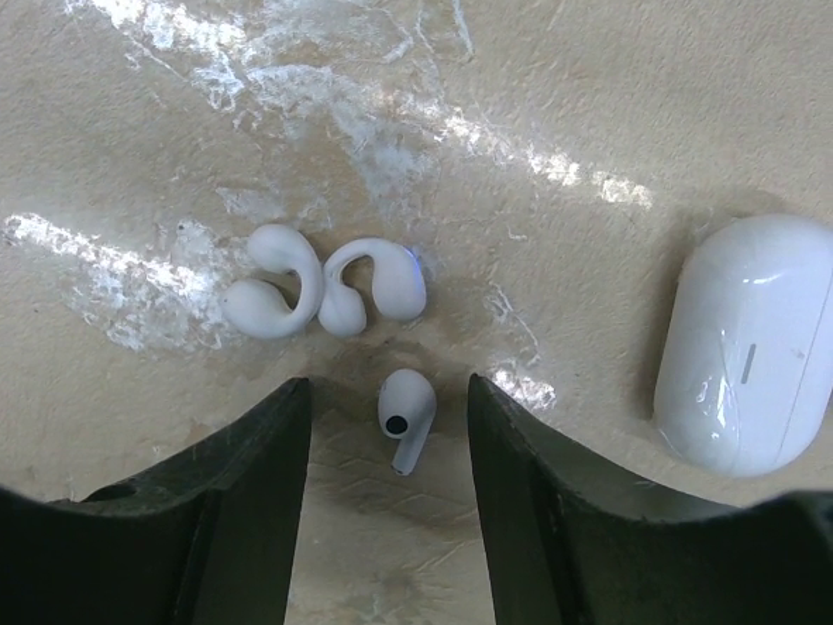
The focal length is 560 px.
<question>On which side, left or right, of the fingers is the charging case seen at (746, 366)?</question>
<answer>Horizontally, the charging case seen at (746, 366) is offset from the gripper to the right.</answer>
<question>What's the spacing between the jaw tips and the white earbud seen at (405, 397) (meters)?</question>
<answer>The white earbud seen at (405, 397) lies roughly 0.008 meters from the fingertips.</answer>
